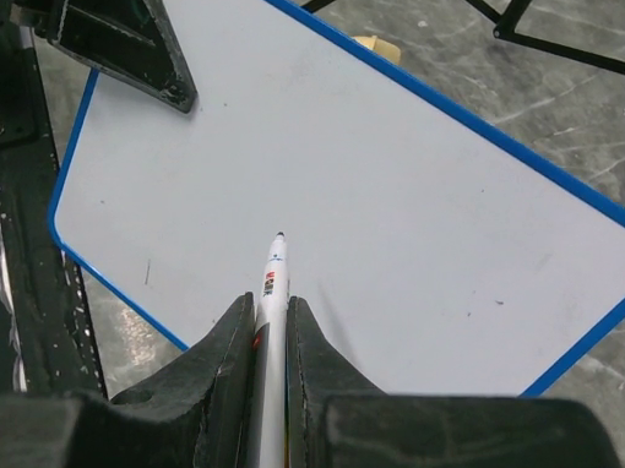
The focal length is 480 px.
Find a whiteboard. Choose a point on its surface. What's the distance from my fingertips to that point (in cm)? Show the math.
Where the fingertips would meet: at (271, 308), depth ~ 14.9 cm
Whiteboard: at (457, 264), depth ~ 22.7 cm
Forward = object depth - fingertip depth = 22.7 - 14.9 = 7.8 cm
Right of the fingertips ~ 8.5 cm
Down from the fingertips ~ -1.1 cm
Distance = sqrt(forward**2 + right**2 + down**2) = sqrt(7.8**2 + 8.5**2 + (-1.1)**2) = 11.6 cm
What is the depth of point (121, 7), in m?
0.252
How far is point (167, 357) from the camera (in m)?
0.435
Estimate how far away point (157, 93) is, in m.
0.258
